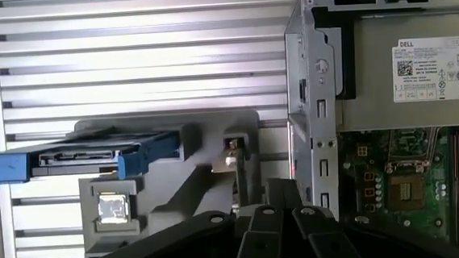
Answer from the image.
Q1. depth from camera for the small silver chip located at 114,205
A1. 364 mm.

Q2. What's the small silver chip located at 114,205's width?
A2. 34 mm.

